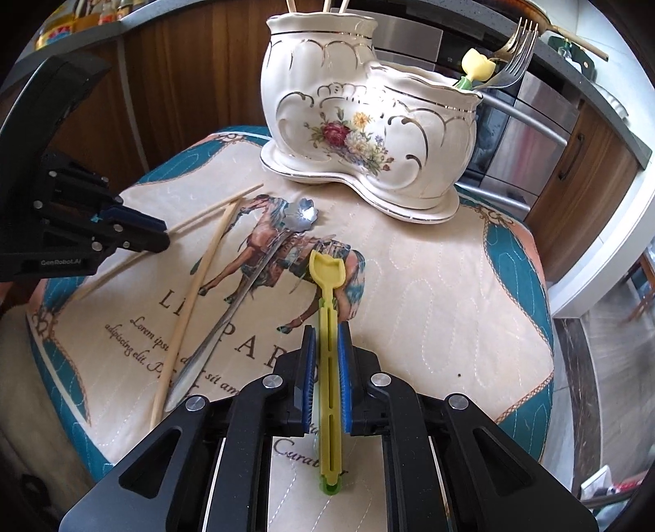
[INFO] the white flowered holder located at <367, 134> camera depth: 0.15 m
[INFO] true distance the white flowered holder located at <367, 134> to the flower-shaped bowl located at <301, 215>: 0.08 m
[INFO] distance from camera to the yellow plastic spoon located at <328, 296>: 0.14 m
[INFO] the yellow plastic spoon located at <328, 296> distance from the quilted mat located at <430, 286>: 0.07 m
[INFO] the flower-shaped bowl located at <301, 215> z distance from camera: 0.19 m
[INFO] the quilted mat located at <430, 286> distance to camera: 0.16 m
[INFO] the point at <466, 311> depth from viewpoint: 0.15 m
